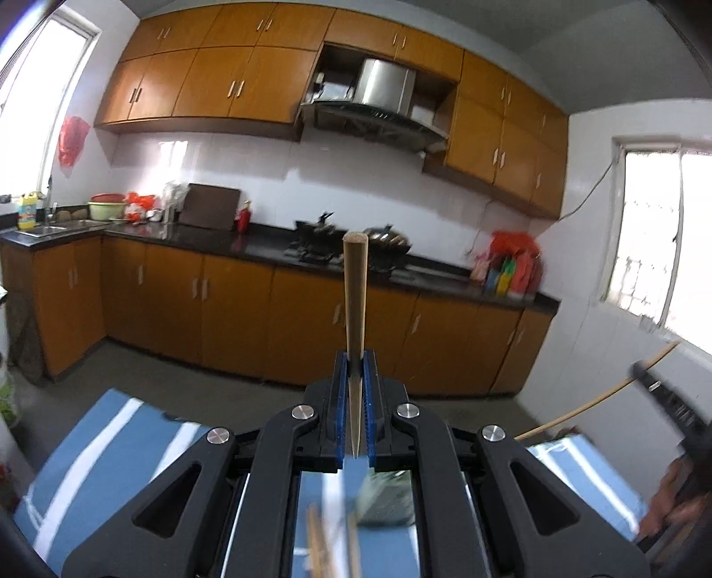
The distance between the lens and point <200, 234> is 1.4 m.
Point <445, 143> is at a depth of 1.4 m.
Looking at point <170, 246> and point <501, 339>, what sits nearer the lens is point <170, 246>.
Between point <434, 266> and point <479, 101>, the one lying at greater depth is point <434, 266>.
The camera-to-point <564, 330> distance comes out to 1.5 m.
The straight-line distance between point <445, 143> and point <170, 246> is 1.7 m.
